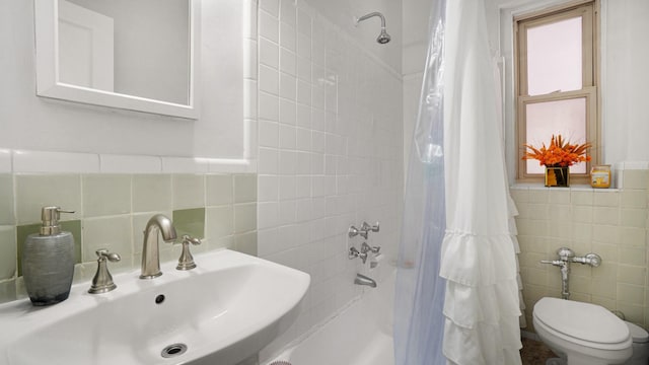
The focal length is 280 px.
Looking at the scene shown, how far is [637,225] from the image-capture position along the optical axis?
5.63 ft

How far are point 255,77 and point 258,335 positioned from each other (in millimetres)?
867

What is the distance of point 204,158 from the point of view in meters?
0.91

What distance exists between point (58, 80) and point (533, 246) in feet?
8.50

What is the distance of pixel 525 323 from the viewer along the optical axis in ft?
6.63

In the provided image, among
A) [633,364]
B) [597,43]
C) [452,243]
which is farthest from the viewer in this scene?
[597,43]

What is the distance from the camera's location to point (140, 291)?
25.3 inches

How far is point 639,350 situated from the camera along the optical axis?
1560 mm

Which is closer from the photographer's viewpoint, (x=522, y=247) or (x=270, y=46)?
(x=270, y=46)

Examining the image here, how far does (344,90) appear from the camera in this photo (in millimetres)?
1581

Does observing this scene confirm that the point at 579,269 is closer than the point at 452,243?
No

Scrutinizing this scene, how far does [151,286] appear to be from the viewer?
665 millimetres

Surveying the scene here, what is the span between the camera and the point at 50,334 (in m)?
0.49

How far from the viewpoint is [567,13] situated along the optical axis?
6.72 ft

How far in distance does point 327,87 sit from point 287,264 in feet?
2.88

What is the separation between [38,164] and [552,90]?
9.23 feet

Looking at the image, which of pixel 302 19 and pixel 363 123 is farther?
pixel 363 123

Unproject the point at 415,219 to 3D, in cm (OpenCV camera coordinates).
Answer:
(37, 15, 115)

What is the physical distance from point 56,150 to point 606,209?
2666 millimetres

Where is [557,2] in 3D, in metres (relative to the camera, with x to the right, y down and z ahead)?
(1.65, -1.28, 2.01)

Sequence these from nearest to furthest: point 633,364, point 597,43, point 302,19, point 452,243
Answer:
point 452,243
point 302,19
point 633,364
point 597,43

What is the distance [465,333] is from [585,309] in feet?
4.12

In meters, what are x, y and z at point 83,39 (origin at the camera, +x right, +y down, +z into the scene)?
(-0.59, -0.35, 0.69)
